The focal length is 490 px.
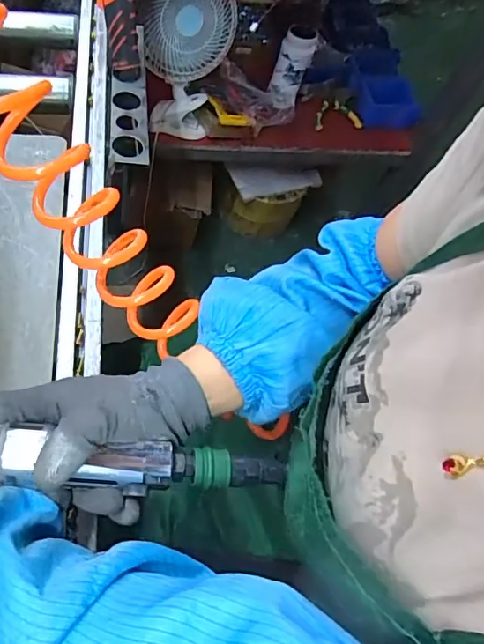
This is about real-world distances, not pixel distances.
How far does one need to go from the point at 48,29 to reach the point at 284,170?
0.752m

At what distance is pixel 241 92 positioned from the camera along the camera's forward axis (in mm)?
1096

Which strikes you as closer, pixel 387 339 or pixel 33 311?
pixel 387 339

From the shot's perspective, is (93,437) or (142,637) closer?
(142,637)

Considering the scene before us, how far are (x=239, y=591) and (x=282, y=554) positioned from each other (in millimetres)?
220

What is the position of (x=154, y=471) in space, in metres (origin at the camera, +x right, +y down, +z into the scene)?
(-0.060, 0.094, 0.313)

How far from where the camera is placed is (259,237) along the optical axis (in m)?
1.434

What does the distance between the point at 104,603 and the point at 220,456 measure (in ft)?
0.388

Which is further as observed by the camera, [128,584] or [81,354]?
[81,354]

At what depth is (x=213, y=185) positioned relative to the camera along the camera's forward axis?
126.8 cm

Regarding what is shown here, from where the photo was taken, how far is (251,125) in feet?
3.577

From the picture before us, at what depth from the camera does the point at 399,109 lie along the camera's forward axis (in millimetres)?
1236

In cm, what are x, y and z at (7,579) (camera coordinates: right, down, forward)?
(-11.9, 12.8, 23.2)

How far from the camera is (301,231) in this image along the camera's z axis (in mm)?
1470

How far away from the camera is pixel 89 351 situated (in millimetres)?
439

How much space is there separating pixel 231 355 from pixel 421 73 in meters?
1.741

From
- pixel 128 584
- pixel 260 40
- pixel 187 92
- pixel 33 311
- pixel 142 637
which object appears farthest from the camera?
pixel 260 40

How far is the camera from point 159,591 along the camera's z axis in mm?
256

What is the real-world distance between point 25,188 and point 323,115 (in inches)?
36.33

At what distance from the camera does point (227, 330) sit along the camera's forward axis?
362 mm

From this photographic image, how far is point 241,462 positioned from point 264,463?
0.017m

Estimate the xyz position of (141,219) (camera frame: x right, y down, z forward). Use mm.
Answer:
(-270, -266, 1220)

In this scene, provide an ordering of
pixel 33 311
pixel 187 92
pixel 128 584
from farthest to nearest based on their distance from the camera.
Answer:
1. pixel 187 92
2. pixel 33 311
3. pixel 128 584
